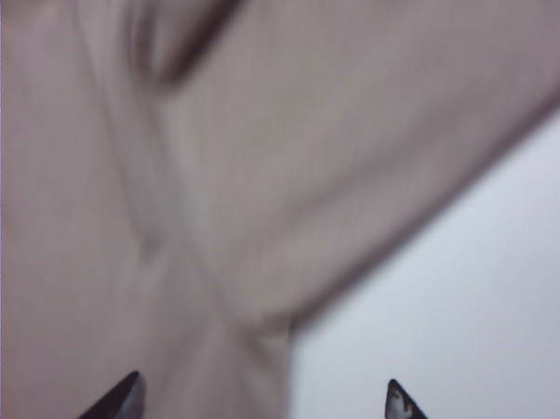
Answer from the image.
> The gripper tips — how far from the beige cloth at (x=216, y=160)? Answer in meters.
0.138
